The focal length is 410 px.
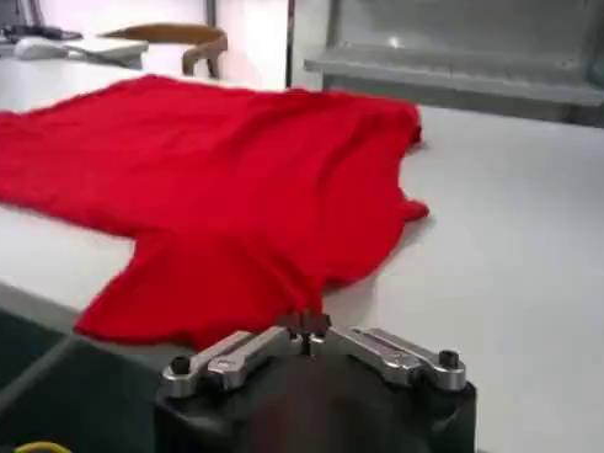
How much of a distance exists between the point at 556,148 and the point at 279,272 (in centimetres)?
46.7

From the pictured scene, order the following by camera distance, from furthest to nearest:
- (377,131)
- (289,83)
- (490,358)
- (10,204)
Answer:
(289,83)
(377,131)
(10,204)
(490,358)

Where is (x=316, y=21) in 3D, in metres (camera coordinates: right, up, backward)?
(0.052, 0.735, -1.474)

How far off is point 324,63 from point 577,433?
131.5cm

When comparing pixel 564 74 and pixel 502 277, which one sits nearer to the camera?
pixel 502 277

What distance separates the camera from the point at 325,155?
44.9cm

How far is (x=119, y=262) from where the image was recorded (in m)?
0.288

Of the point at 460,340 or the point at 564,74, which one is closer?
the point at 460,340

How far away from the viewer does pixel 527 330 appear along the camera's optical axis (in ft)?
0.809

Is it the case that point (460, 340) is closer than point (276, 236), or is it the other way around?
point (460, 340)

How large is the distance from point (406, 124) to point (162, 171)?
331mm

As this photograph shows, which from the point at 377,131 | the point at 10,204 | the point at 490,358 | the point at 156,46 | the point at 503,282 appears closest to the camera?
the point at 490,358

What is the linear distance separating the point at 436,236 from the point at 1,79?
0.882 metres

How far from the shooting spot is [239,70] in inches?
84.27

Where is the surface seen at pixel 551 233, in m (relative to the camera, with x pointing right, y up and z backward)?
(0.214, -0.006, -0.353)

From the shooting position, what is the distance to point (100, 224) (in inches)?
12.63

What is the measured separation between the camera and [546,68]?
147.0 centimetres

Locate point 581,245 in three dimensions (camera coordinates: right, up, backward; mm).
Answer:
(230, -16, -338)

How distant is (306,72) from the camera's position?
1.422 meters

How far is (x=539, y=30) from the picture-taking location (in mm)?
1432

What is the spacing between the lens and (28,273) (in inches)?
10.78

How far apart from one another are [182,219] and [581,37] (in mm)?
1622

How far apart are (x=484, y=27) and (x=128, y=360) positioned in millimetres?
1666
